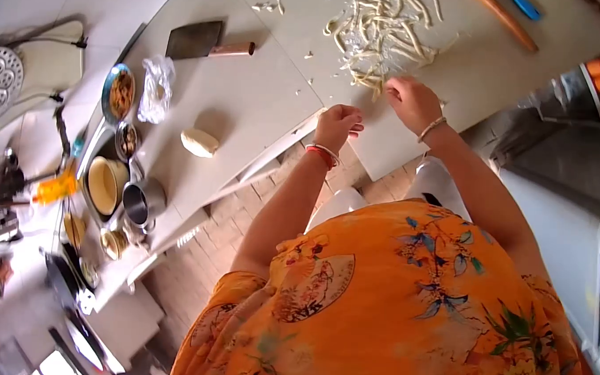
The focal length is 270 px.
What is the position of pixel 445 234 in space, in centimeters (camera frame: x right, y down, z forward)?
(14.1, 4.3, 23.7)

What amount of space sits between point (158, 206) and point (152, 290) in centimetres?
213.4

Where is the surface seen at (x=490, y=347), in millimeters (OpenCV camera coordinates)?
(145, 119, 143)

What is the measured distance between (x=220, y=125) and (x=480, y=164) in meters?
0.569

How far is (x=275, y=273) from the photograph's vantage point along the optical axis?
26.4 centimetres

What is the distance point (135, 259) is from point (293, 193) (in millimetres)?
847

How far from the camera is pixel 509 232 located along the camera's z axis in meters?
0.278

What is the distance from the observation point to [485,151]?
106.7cm

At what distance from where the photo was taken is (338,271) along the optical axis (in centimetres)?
22.5

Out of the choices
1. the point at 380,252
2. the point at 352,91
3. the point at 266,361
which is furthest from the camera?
the point at 352,91

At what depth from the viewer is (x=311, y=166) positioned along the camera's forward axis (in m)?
0.436

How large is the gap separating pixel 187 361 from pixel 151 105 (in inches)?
26.31

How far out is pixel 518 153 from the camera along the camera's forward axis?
815mm

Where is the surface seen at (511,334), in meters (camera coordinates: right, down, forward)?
(0.172, 0.115, 0.147)

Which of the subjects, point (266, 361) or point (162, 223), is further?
point (162, 223)

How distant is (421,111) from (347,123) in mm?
131

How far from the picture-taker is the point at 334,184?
4.287 feet

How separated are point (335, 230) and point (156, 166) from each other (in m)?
0.703

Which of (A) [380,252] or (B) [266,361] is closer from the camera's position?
(B) [266,361]

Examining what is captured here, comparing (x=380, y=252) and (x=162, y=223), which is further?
(x=162, y=223)

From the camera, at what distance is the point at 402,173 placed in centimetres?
122.7

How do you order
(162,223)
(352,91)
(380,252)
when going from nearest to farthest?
(380,252), (352,91), (162,223)

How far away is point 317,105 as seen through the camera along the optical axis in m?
0.563
